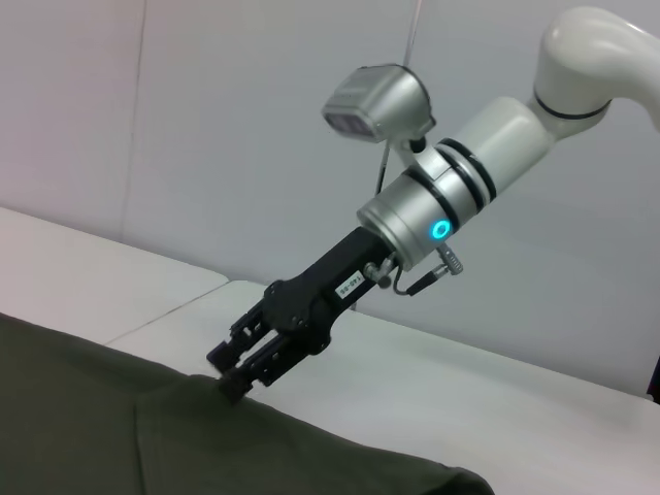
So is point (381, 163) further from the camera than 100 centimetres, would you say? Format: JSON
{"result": false}
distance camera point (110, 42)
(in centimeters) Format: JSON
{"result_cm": 91.4}
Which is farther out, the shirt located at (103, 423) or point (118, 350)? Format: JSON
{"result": "point (118, 350)"}
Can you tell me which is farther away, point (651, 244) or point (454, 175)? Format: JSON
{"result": "point (651, 244)"}
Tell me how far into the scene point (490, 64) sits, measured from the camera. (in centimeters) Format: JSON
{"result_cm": 77.9}
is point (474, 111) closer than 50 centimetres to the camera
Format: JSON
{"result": false}
